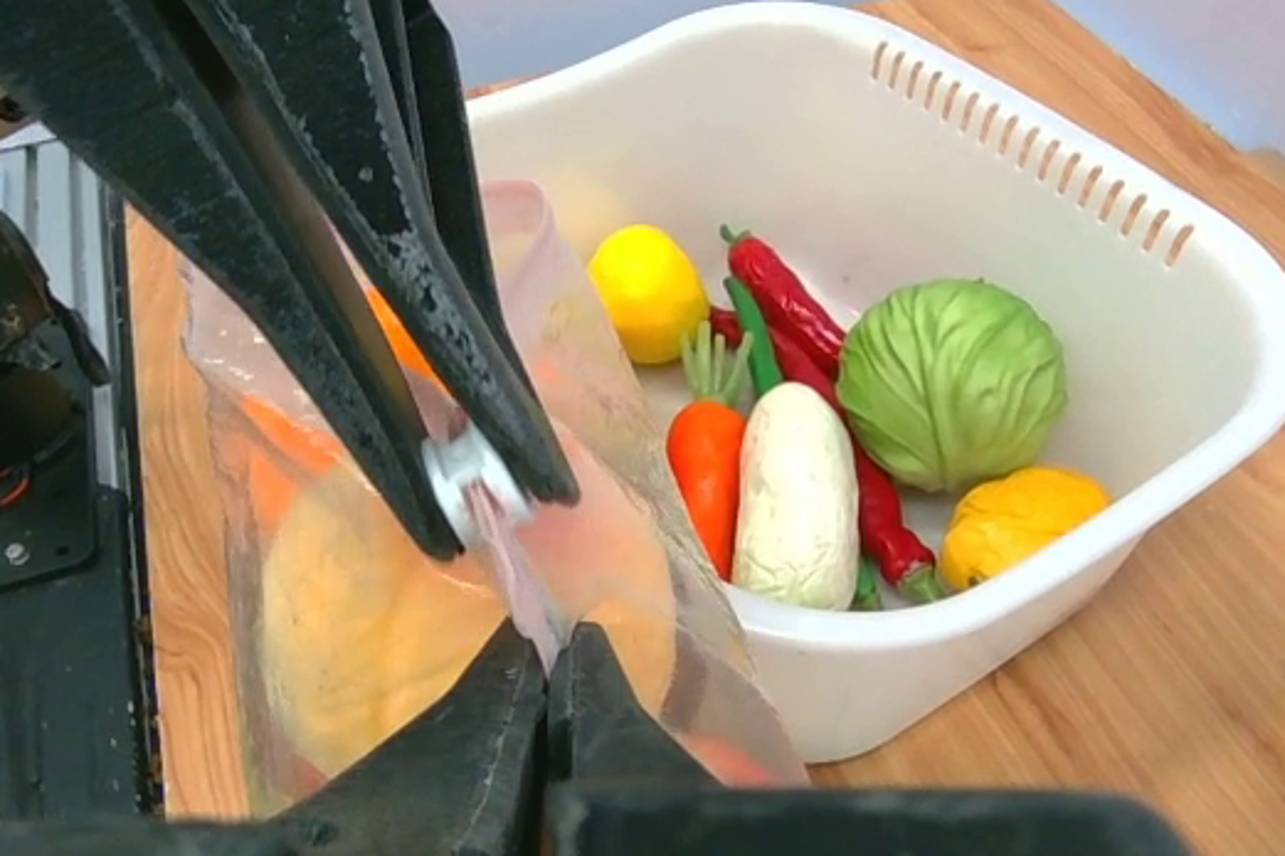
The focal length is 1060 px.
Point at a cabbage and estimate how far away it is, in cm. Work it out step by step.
Pixel: (953, 366)
Opposite edges: (849, 417), (1058, 344)
Apparent size = √((1058 − 849)² + (417 − 344)²) = 221 px
Physical size ≈ 9.4 cm
Distance = focal length × physical size / apparent size = 1060 × 9.4 / 221 = 45.1 cm
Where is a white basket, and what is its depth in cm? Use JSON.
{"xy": [780, 119], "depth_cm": 55.9}
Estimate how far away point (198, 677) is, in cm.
48.1
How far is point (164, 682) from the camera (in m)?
0.480
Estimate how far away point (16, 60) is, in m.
0.100
